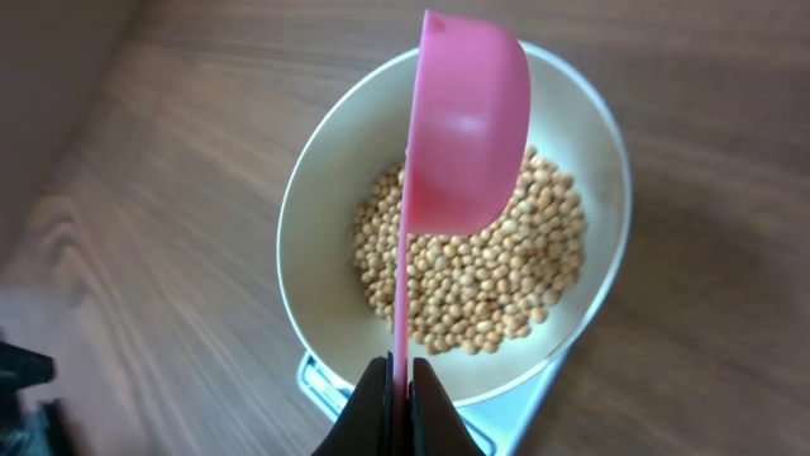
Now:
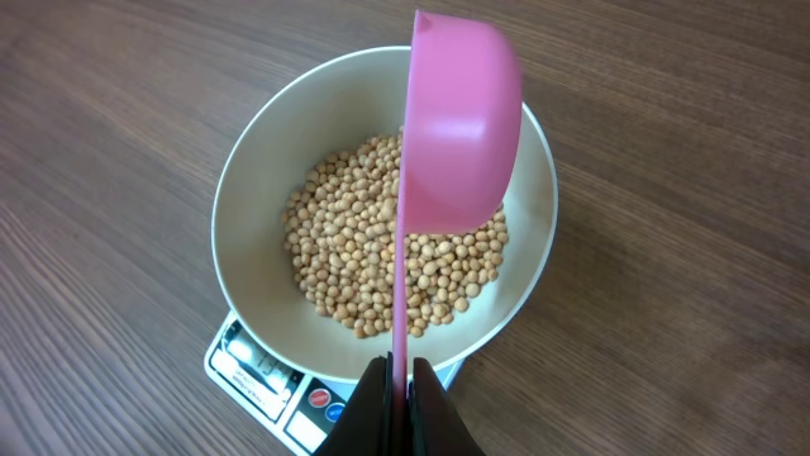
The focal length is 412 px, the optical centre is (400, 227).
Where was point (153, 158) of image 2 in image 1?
[252, 190]
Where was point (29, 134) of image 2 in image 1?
[165, 182]
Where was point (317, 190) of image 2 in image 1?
[379, 204]
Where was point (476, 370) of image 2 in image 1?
[569, 389]
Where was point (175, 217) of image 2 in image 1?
[271, 241]
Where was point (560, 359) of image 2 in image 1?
[676, 377]
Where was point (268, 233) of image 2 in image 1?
[336, 251]
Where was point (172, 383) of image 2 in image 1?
[276, 396]
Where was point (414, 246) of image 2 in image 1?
[478, 252]
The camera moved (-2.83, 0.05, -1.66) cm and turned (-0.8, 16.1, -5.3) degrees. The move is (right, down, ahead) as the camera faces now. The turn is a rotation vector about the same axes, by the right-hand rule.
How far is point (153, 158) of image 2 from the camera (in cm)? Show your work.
Match in image 1: (252, 190)
Lens distortion: small
Without the rotation = (252, 190) rotated by (0.8, -16.1, 5.3) degrees = (107, 156)
Parallax in x = 107 − 153 = -46 px
Pixels from centre = 107 − 400 = -293 px
Depth = (focal length × move right − pixels from centre × move ahead) ÷ parallax = (412 × (-2.83) − (-293) × (-1.66)) ÷ (-46) = (-1165.96 − 486.38) ÷ (-46) = -1652.34 ÷ (-46) = 35.9 cm
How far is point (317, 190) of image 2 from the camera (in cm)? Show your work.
Match in image 1: (379, 204)
Lens distortion: small
Without the rotation = (379, 204) rotated by (0.8, -16.1, 5.3) degrees = (261, 189)
Parallax in x = 261 − 317 = -56 px
Pixels from centre = 261 − 400 = -139 px
Depth = (focal length × move right − pixels from centre × move ahead) ÷ parallax = (412 × (-2.83) − (-139) × (-1.66)) ÷ (-56) = (-1165.96 − 230.74) ÷ (-56) = -1396.7 ÷ (-56) = 24.9 cm
